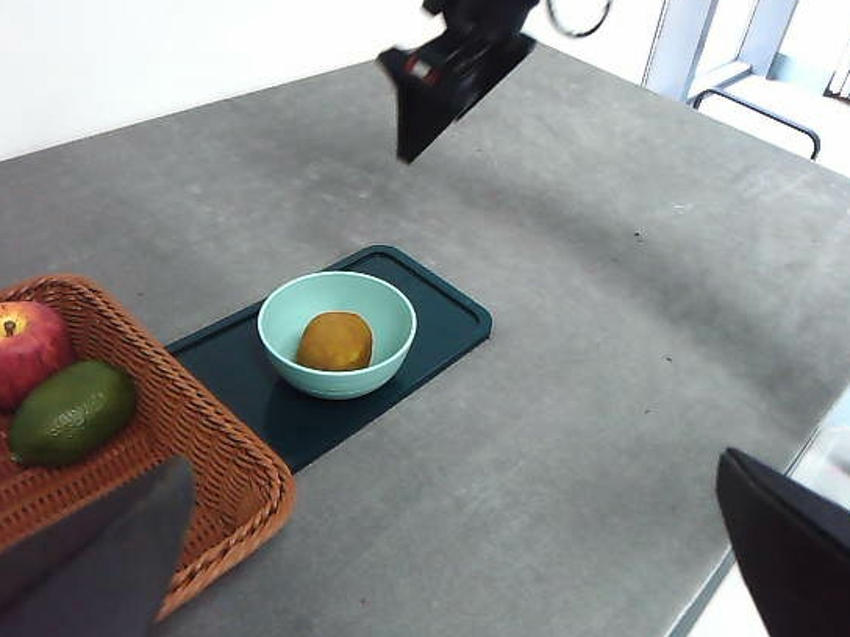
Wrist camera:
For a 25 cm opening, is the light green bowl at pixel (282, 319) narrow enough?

yep

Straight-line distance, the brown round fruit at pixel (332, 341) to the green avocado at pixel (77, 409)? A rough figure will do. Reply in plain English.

Estimated: 18 cm.

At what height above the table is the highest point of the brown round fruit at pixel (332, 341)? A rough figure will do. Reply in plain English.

Its top is 5 cm up.

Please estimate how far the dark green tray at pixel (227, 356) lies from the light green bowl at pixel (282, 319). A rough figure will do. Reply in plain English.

I get 6 cm.

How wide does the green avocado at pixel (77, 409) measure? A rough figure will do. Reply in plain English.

It's about 5 cm across.

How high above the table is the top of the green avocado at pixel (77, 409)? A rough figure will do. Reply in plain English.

Its top is 6 cm up.

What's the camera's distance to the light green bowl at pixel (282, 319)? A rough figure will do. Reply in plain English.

Depth: 58 cm.

